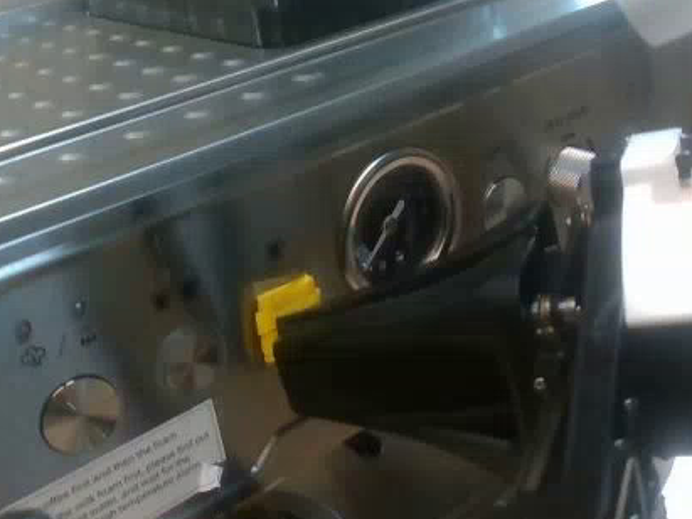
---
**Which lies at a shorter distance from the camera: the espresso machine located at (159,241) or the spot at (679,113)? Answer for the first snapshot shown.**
the espresso machine located at (159,241)

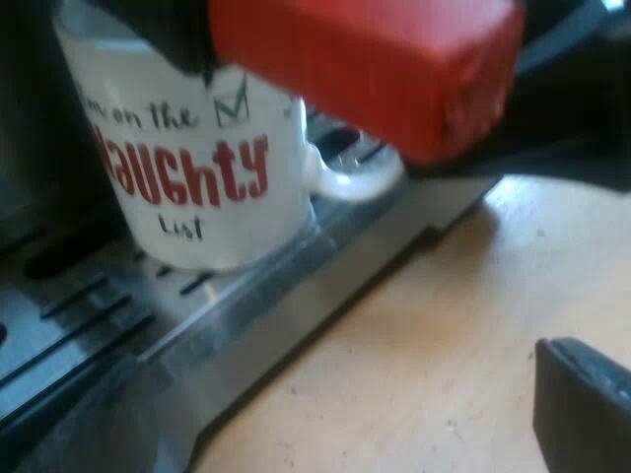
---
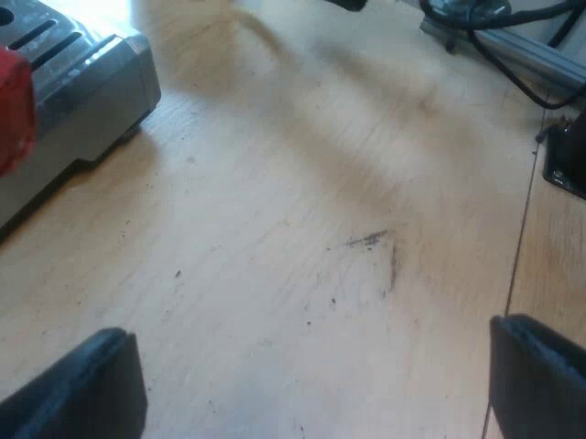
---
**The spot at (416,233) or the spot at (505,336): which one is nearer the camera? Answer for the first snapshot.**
the spot at (505,336)

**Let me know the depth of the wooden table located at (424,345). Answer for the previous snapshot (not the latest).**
27.9 cm

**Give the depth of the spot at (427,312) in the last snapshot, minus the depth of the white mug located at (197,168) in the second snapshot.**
11.3 cm

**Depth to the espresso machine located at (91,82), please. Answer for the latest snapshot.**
28.0 cm

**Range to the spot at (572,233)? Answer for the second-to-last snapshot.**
33.1 cm

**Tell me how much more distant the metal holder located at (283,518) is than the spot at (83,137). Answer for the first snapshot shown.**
5.0 cm

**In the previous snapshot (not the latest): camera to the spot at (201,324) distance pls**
22.7 cm

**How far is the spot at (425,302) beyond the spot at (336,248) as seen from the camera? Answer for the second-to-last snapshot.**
3.9 cm

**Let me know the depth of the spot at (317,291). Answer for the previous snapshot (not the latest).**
25.7 cm

